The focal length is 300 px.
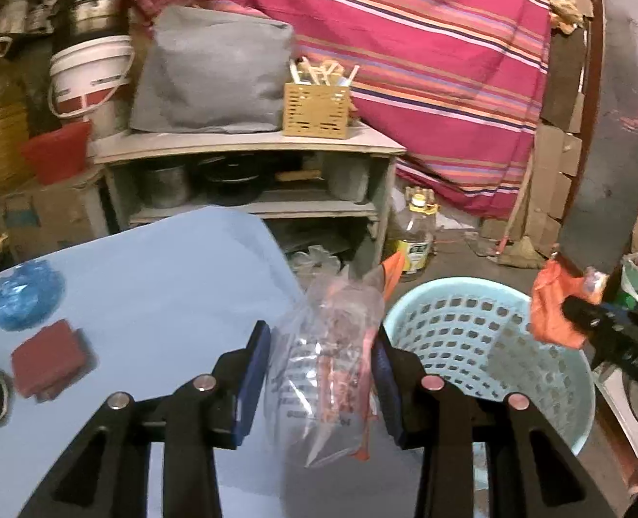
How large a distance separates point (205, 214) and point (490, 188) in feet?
4.338

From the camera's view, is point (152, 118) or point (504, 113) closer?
point (152, 118)

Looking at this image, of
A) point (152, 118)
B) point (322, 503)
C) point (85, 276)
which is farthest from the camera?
point (152, 118)

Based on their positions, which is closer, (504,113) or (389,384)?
(389,384)

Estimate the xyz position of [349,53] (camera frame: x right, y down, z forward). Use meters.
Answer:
(0.101, -0.676, 0.809)

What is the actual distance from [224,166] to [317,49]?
0.499 metres

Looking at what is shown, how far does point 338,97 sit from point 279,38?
212mm

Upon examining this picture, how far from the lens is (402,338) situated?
316 millimetres

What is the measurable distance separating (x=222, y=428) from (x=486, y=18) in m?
1.414

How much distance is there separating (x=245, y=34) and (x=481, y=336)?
2.544 feet

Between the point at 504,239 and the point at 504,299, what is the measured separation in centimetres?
119.8

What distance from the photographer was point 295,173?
30.83 inches

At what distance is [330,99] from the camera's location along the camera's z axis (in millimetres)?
616

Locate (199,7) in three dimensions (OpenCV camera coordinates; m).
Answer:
(-0.383, -0.804, 0.641)

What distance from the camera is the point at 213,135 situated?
0.672m

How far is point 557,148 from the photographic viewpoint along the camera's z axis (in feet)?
3.649

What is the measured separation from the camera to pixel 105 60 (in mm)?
548

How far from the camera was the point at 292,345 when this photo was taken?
102 millimetres

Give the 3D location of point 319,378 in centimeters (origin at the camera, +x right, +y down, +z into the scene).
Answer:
(0.0, 4.0, 9.5)

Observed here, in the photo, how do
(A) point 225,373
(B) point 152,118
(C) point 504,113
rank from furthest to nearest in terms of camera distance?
(C) point 504,113
(B) point 152,118
(A) point 225,373

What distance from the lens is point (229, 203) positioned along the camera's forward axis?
772 millimetres

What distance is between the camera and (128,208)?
69.0 cm
